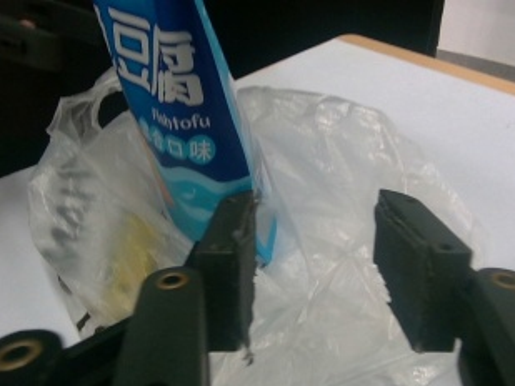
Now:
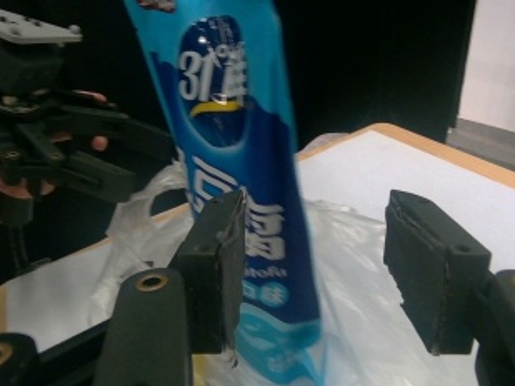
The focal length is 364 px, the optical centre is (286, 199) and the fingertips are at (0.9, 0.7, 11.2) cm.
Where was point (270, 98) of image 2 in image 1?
out of view
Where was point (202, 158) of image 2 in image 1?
[115, 7]
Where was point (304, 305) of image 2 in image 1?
[233, 160]
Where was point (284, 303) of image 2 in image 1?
[211, 158]
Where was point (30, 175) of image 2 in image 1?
out of view
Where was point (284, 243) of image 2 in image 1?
[200, 82]
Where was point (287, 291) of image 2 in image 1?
[213, 144]
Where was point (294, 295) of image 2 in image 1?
[221, 148]
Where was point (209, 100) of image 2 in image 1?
out of view
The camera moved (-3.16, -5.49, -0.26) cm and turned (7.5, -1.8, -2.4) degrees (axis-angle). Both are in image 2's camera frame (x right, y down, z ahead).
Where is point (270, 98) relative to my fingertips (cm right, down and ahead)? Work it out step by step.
Same point in image 1: out of view, so can't triangulate
Estimated depth ≈ 14.9 cm
Right of the camera = (x − centre x) × depth / focal length = (270 − 286) × 14.9 / 364 = -0.7 cm
Down from the camera = (y − centre y) × depth / focal length = (98 − 199) × 14.9 / 364 = -4.1 cm
From the fingertips = (right, down, depth) − fingertips = (-0.7, -4.1, 14.9) − (0.9, 0.7, 11.2) = (-1.6, -4.8, 3.7) cm
Between the fingers? no
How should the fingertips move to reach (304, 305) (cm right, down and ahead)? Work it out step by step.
Same point in image 1: (233, 160)
Lens distortion: small
Without the rotation = (233, 160) rotated by (-7.5, 1.8, 2.4) degrees = (246, 206)
Parallax in y = 206 − 305 = -99 px
Pixels from centre = 206 − 199 = 7 px
Depth = (focal length × move down − pixels from centre × move ahead) / parallax = (364 × (-5.49) − 7 × (-0.26)) / (-99) = (-1998.36 − (-1.82)) / (-99) = -1996.54 / (-99) = 20.2 cm
Right of the camera = (x − centre x) × depth / focal length = (304 − 286) × 20.2 / 364 = 1.0 cm
Down from the camera = (y − centre y) × depth / focal length = (305 − 199) × 20.2 / 364 = 5.9 cm
From the fingertips = (right, down, depth) − fingertips = (1.0, 5.9, 20.2) − (0.9, 0.7, 11.2) = (0.1, 5.2, 9.0) cm
Between the fingers? no
